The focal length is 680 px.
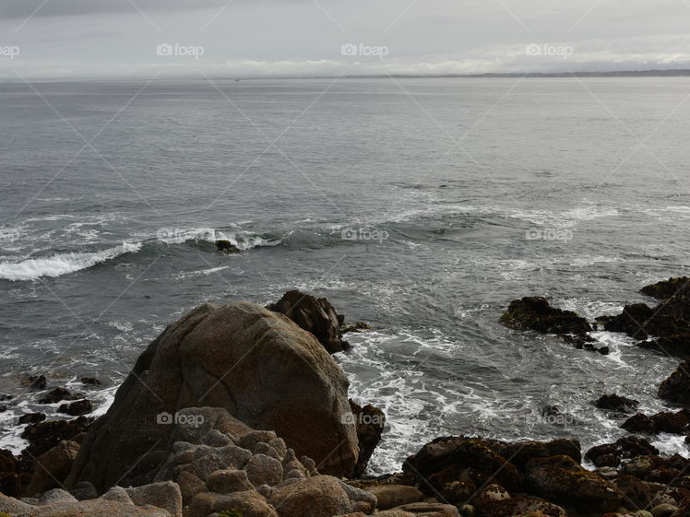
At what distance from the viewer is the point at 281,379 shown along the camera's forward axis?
59.3 ft

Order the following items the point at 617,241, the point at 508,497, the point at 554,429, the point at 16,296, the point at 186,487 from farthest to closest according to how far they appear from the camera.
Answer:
1. the point at 617,241
2. the point at 16,296
3. the point at 554,429
4. the point at 508,497
5. the point at 186,487

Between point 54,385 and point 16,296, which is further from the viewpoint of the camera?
point 16,296

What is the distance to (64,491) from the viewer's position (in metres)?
14.2

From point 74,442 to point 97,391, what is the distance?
20.6ft

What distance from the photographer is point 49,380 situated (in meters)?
27.3

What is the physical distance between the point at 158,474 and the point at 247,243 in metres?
31.5

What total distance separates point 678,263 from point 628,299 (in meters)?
8.14

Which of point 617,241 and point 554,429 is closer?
point 554,429

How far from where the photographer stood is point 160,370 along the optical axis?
61.8 feet

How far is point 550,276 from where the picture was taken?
39069mm

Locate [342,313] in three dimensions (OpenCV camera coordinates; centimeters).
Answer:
(-11, 277, 3411)

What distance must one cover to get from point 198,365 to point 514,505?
880 centimetres

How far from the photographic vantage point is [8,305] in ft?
116

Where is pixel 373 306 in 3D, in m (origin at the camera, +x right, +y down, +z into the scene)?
(1.45, 2.46, 35.01)

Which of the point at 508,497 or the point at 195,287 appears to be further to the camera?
the point at 195,287

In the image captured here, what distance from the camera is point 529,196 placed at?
60798mm

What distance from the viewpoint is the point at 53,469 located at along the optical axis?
19246mm

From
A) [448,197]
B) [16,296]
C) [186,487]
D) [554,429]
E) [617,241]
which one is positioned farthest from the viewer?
[448,197]

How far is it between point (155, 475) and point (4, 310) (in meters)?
22.9

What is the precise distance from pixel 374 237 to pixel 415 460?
94.9ft

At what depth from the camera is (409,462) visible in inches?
761

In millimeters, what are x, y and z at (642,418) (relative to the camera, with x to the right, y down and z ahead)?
(10168, 5486, 23303)
